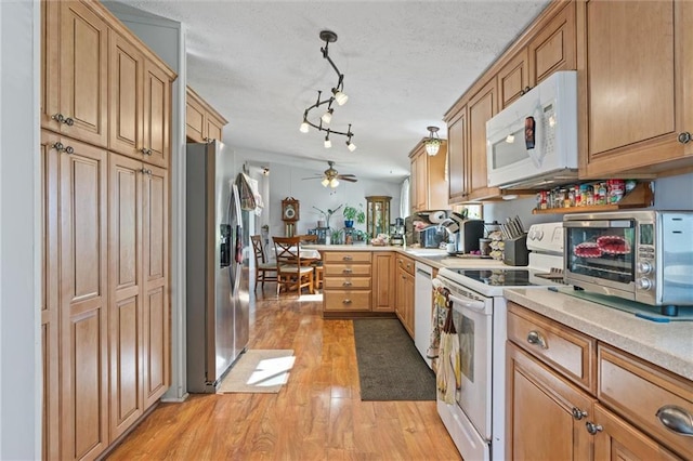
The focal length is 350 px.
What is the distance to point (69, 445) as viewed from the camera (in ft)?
4.57

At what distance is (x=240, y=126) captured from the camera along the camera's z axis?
188 inches

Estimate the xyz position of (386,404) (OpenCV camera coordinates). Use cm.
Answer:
(25, 109, 223)

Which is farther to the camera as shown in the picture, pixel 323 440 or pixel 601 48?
pixel 323 440

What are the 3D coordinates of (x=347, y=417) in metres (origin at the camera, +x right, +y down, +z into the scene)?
(0.00, 1.09, 2.08)

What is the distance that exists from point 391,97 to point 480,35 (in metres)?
1.14

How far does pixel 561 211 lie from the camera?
192cm

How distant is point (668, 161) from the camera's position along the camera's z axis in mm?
1122

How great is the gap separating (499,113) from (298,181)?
250 inches

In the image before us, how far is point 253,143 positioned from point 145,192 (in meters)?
4.21

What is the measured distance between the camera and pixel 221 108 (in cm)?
399

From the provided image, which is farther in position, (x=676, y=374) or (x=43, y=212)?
(x=43, y=212)

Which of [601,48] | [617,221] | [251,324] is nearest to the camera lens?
[617,221]

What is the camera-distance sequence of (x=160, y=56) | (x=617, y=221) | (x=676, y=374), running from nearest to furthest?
1. (x=676, y=374)
2. (x=617, y=221)
3. (x=160, y=56)

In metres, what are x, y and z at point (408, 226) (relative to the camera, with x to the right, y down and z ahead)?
(0.86, -0.05, 4.89)

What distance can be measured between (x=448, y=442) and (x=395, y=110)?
276cm

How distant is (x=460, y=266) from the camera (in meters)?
2.20

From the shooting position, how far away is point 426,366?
279 centimetres

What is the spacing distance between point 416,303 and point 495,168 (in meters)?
1.40

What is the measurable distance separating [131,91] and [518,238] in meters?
2.41

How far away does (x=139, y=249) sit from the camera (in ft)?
6.15

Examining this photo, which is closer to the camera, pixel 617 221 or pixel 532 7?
pixel 617 221

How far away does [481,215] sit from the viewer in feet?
10.9
